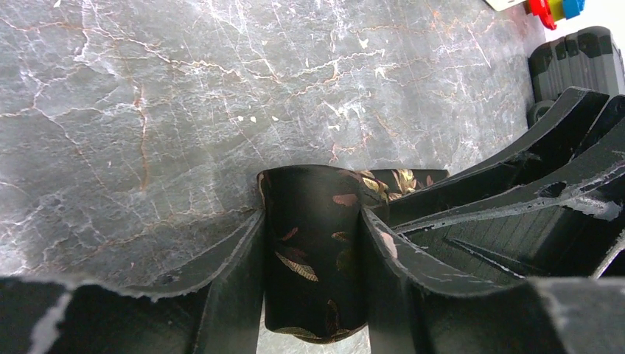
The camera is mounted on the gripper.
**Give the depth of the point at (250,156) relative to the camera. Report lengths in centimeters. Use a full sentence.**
The point at (250,156) appears at a camera distance of 16 centimeters.

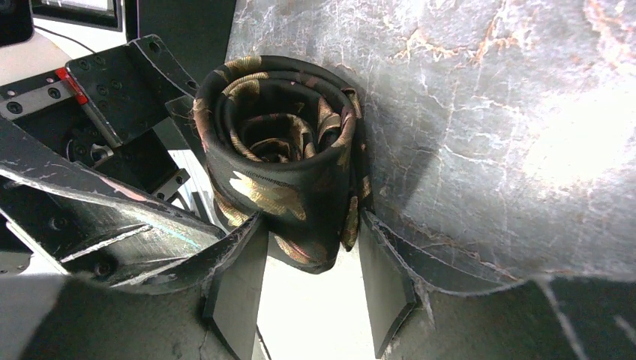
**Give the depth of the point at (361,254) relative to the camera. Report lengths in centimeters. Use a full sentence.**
The point at (361,254) appears at a camera distance of 14 centimeters.

